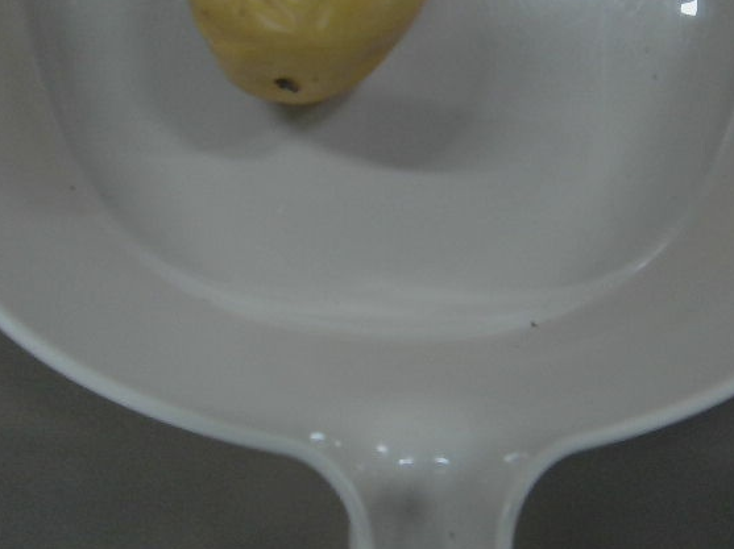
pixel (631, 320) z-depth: 164 millimetres
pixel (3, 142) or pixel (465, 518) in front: Pixel (465, 518)
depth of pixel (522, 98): 174 millimetres
